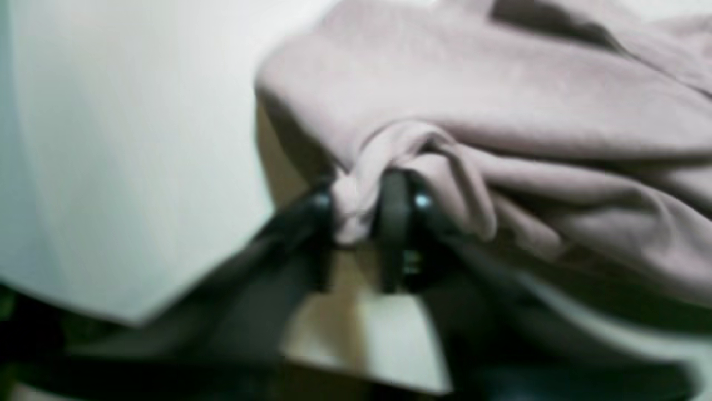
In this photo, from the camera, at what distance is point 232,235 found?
17.1 centimetres

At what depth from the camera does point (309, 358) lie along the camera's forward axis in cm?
16.5

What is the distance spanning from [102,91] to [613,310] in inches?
12.72

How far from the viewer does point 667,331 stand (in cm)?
17.4

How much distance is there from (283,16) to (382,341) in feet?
0.670

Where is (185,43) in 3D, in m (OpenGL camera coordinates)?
(-0.107, 0.096, -0.181)

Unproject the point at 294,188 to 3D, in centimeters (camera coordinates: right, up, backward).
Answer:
(-3.9, 0.9, -17.6)

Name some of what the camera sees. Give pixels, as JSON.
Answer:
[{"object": "t-shirt", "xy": [500, 83]}]

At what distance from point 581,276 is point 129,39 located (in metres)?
0.301

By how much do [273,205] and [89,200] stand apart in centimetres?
10.2

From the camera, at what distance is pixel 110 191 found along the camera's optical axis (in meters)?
0.168

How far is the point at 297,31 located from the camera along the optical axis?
187 mm

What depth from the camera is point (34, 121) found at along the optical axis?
16.8cm

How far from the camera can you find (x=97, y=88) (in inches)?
6.82

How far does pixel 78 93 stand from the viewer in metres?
0.172
